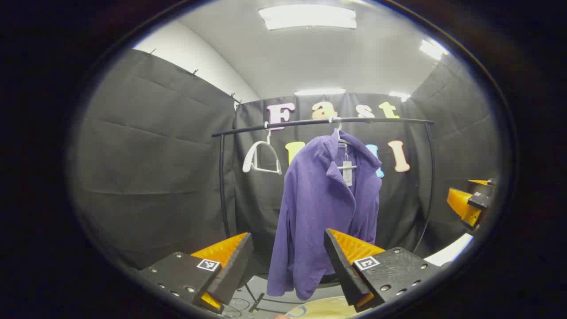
Prompt: What is the depth value of the surface at 317,55? (in cm) Tell me briefly.
Response: 162 cm from the camera.

Prompt: Check if the surface at 300,103 is closer to camera than the surface at 221,86.
Response: yes

Prompt: Relative to the surface at 235,170, how far back does the surface at 375,79 sit? (in cm) Tell me briefly.
Response: Estimated 57 cm.

Prompt: does the surface at 292,87 sit closer to the lens than the surface at 290,69 does
Response: no

